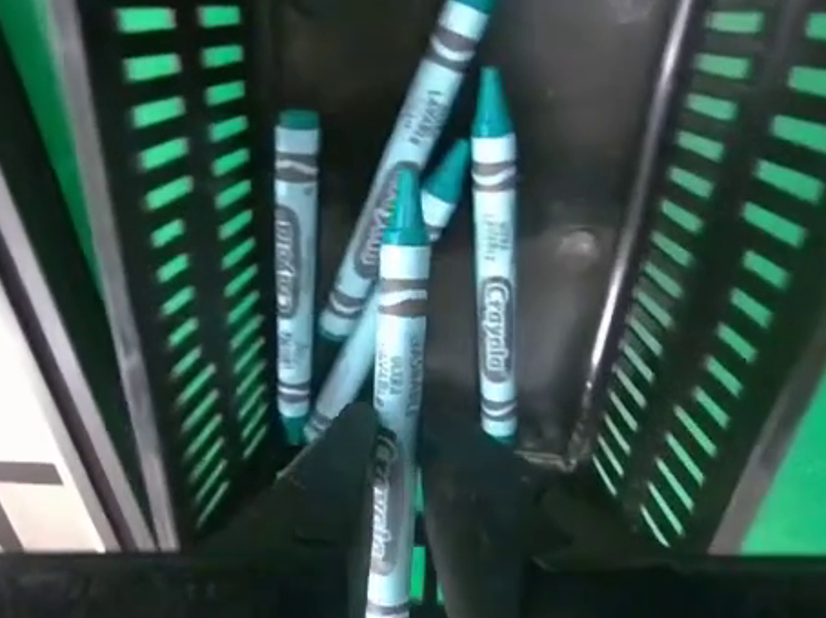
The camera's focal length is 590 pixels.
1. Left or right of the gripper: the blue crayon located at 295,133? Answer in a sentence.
Measured against the claw, the blue crayon located at 295,133 lies left.
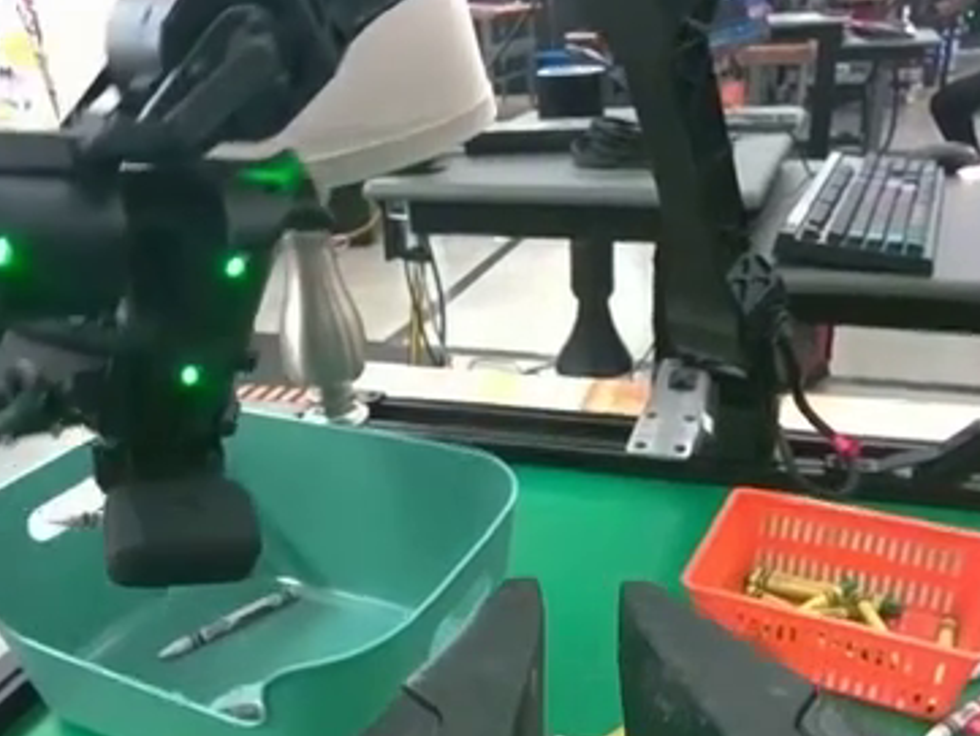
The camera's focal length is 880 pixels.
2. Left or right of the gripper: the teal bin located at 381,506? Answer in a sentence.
Measured against the claw, the teal bin located at 381,506 lies left.
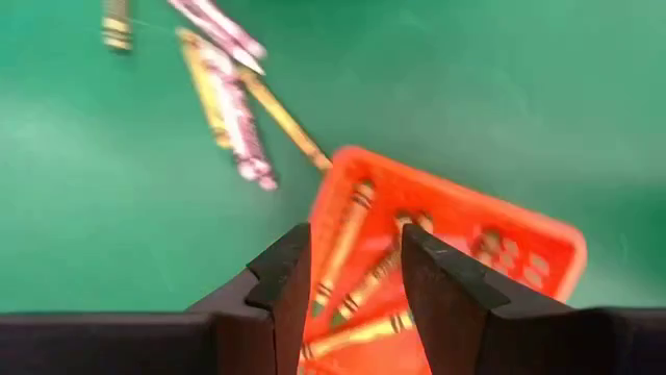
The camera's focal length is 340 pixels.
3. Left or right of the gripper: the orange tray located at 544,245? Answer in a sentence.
Measured against the claw, the orange tray located at 544,245 lies right.
